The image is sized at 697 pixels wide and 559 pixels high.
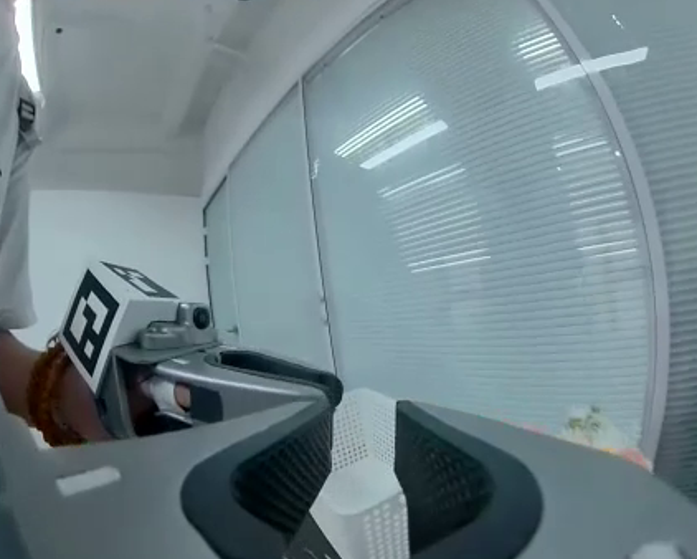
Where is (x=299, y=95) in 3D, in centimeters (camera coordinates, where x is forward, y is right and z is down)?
(122.6, -28.9, -103.4)

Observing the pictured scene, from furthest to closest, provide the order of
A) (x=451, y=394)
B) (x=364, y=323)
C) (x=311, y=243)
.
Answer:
(x=311, y=243), (x=364, y=323), (x=451, y=394)

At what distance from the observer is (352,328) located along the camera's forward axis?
1021mm

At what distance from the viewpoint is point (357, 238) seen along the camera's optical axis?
38.46 inches

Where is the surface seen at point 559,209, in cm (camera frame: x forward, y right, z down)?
(47.8, 50.8, -17.6)

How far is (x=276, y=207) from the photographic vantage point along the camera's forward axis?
1.421 meters

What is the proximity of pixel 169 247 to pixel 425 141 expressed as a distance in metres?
2.892

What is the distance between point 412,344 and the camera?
2.674ft

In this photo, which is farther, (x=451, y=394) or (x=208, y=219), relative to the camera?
(x=208, y=219)

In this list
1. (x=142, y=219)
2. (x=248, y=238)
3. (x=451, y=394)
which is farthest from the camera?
(x=142, y=219)

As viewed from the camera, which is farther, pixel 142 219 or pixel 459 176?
pixel 142 219

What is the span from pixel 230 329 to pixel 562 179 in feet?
8.142

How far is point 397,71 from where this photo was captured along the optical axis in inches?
30.98

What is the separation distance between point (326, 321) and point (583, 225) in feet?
3.284

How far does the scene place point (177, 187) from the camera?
103.52 inches

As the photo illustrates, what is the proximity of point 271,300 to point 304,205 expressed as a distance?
627 mm

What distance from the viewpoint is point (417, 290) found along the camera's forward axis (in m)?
0.794

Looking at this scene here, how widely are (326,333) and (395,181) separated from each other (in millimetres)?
716

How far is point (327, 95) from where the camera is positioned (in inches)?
42.41

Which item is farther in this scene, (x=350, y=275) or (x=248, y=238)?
(x=248, y=238)

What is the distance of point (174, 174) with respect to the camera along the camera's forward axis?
261.4 centimetres

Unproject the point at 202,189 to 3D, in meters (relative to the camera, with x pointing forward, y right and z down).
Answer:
(2.719, -1.758, -1.073)

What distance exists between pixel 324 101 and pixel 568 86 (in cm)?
104.0
